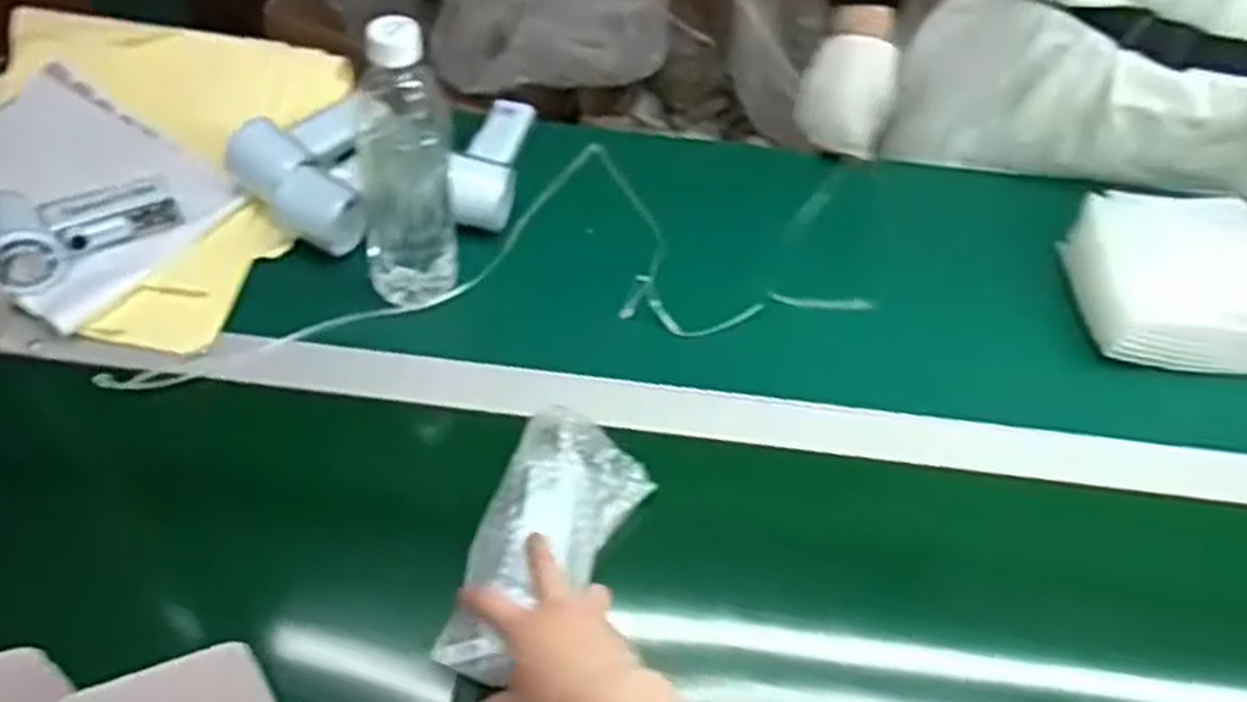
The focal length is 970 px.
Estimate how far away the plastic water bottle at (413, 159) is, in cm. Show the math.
Edges: (399, 14), (412, 307)
Real size: about 20.9 cm
Apparent size = sqrt((412 - 399)^2 + (307 - 14)^2) = 293 px
Depth = focal length * real size / apparent size = 970 * 20.9 / 293 = 69.2 cm
